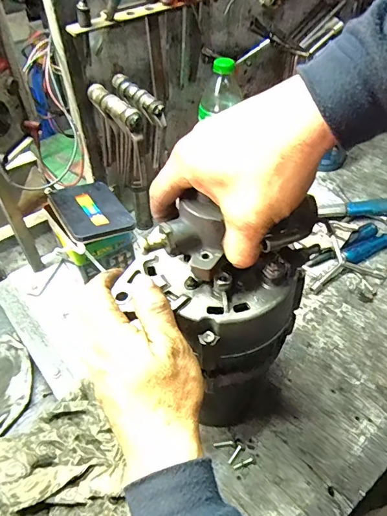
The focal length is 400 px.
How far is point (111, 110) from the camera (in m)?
0.542
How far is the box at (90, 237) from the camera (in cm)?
61.2
